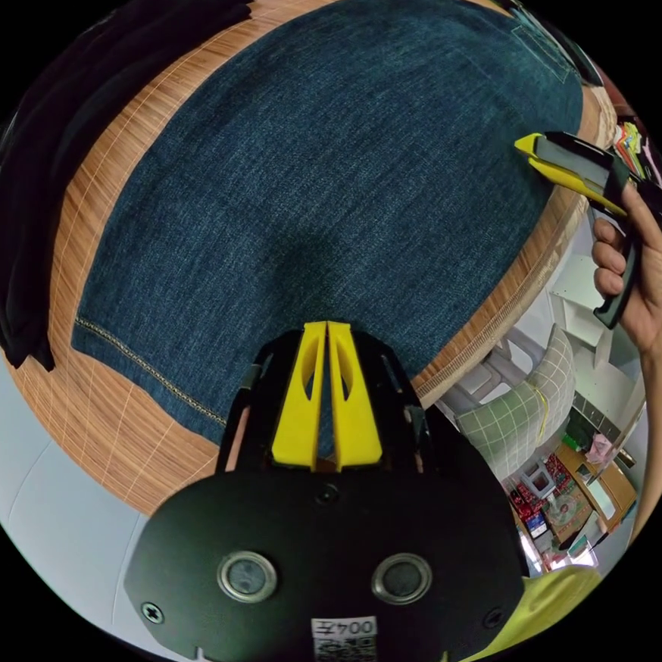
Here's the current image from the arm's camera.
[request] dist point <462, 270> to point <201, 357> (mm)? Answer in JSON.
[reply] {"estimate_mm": 274}
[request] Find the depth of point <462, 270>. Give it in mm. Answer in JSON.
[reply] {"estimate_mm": 178}
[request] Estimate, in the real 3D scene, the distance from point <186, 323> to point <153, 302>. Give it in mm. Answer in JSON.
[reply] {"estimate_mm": 44}
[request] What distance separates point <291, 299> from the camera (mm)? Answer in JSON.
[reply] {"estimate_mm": 187}
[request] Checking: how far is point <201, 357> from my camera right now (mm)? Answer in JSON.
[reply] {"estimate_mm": 196}
